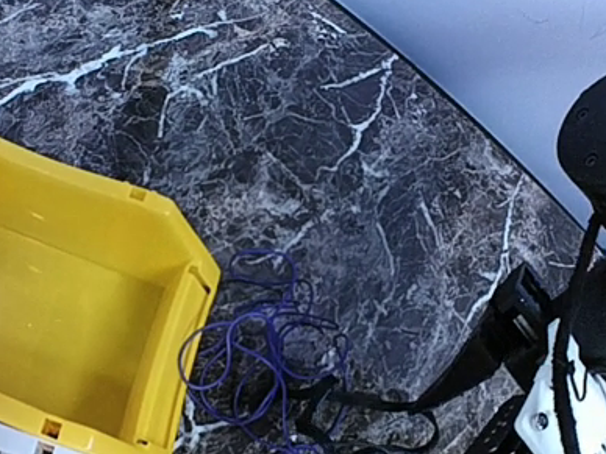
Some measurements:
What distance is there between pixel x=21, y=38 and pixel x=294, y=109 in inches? 8.7 in
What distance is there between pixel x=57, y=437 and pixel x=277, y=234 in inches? 8.1 in
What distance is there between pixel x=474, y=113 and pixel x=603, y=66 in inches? 6.4 in
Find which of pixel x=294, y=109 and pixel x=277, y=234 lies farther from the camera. pixel x=294, y=109
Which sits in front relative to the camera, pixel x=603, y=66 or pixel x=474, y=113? pixel x=603, y=66
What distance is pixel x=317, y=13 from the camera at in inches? 19.3 in
